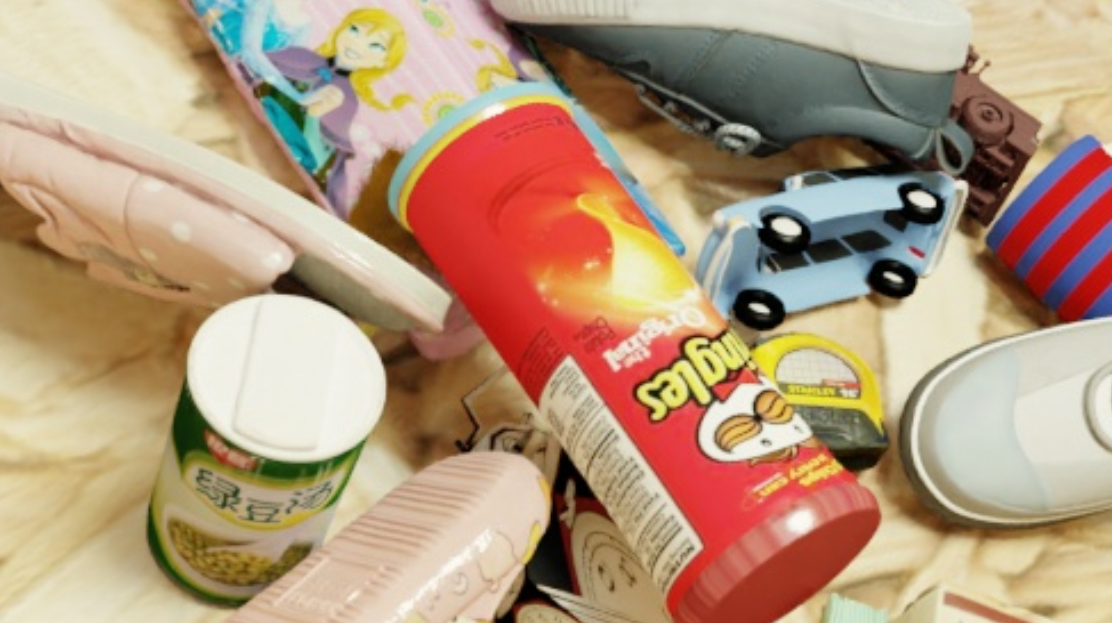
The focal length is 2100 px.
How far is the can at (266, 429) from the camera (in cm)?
76.2
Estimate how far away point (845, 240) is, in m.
0.942
